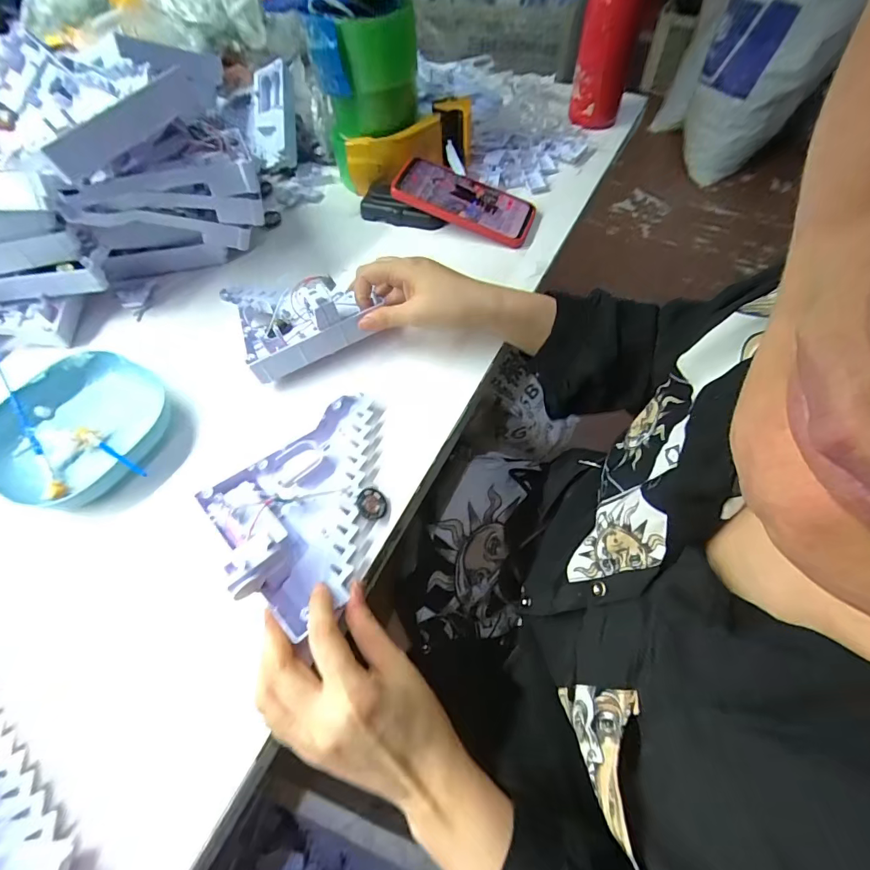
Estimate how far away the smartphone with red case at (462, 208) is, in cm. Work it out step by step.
Opposite edges: (397, 174), (530, 229)
Real span: about 16.6 cm
Span in the image = sqrt((530 - 397)^2 + (229 - 174)^2) = 144 px
Focal length: about 440 px
Depth = focal length * real span / span in the image = 440 * 16.6 / 144 = 50.7 cm
